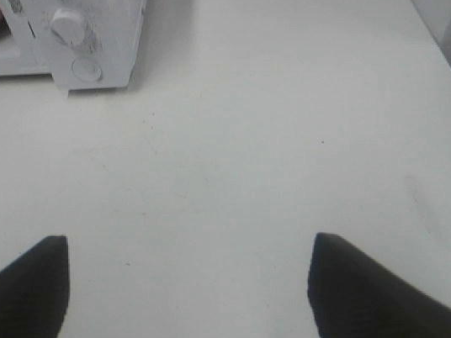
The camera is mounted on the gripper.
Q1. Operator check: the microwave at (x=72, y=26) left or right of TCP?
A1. Left

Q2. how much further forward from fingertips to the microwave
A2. 369mm

